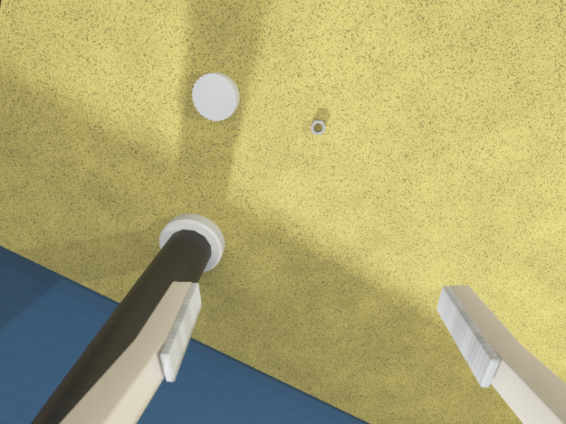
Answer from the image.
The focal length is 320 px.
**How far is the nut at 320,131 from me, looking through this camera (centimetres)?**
37.3cm

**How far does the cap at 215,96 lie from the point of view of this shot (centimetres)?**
35.5cm

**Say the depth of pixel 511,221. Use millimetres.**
410mm

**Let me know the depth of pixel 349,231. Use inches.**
17.2in

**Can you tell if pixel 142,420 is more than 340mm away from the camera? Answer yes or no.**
Yes

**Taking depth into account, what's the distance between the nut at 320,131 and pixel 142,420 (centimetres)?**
47.6cm

